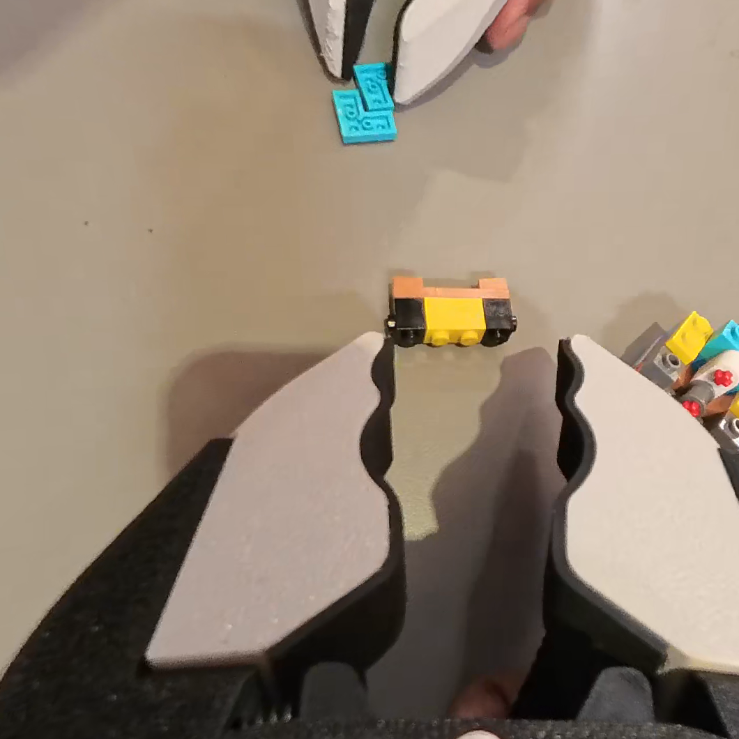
Relative to the camera, the spot at column 665, row 12 sits at a depth of 199 mm.
In this image, the depth of the spot at column 83, row 395 is roughly 150 mm.
The range from the camera to the spot at column 490, row 154 is 176 mm.
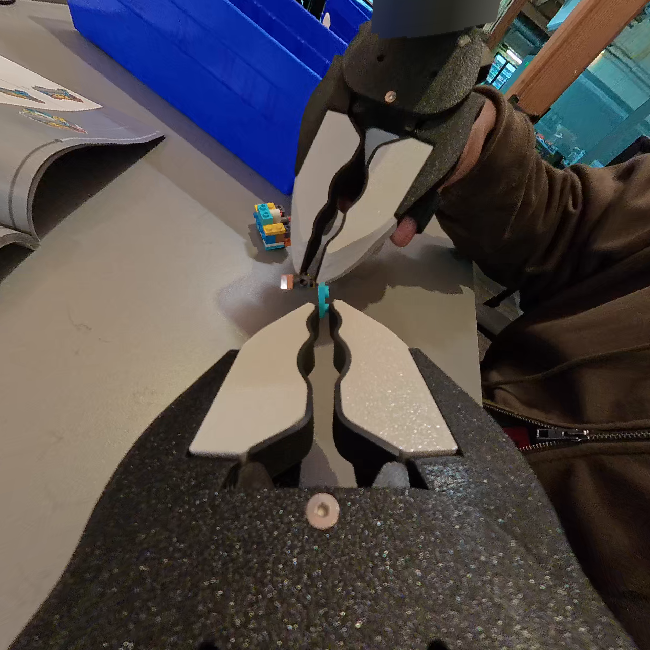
Relative to the camera, the spot at column 386, row 301 sits at a depth of 267 mm.
In this image, the depth of the spot at column 594, row 259 is roughly 293 mm.
The range from the camera to the spot at column 584, row 4 is 1084 mm.
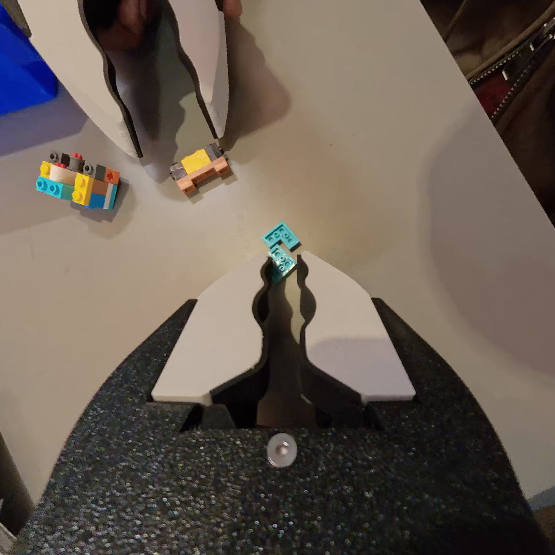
Relative to the camera, the spot at column 308, row 64 sits at a depth of 169 mm.
In this image, the depth of the spot at column 31, row 306 is roughly 161 mm.
The range from the camera to the spot at column 252, row 350 is 76 mm.
